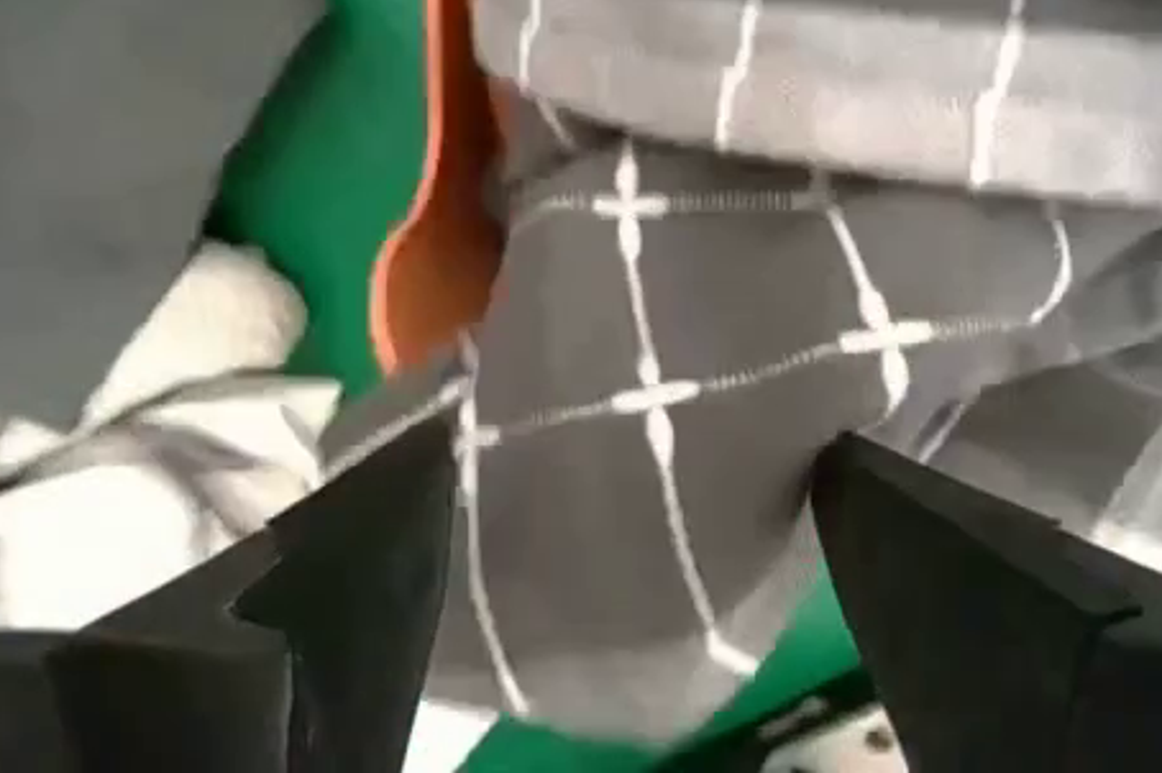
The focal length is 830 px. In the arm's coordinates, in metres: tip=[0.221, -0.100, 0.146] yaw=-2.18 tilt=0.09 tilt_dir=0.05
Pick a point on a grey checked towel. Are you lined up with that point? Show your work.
Grey checked towel: pixel (922, 185)
Going straight down, the gripper lands at: (640, 457)
Offset right in the picture ≈ 0.039 m
Offset up in the picture ≈ 0.033 m
Picture right, in the arm's axes = (cos(yaw), sin(yaw)) = (cos(-2.18), sin(-2.18)) = (-0.572, -0.820)
Picture up, in the arm's axes = (-sin(yaw), cos(yaw)) = (0.820, -0.572)
Move = offset right · picture right + offset up · picture up = 0.039 · (-0.572, -0.820) + 0.033 · (0.820, -0.572) = (0.005, -0.051) m
New position = tip + move = (0.221, -0.100) + (0.005, -0.051) = (0.226, -0.151) m
Length of the move = √(0.005² + (-0.051)²) = 0.051 m
Lined up (within 0.02 m)? 0.051 ≥ 0.02, so no
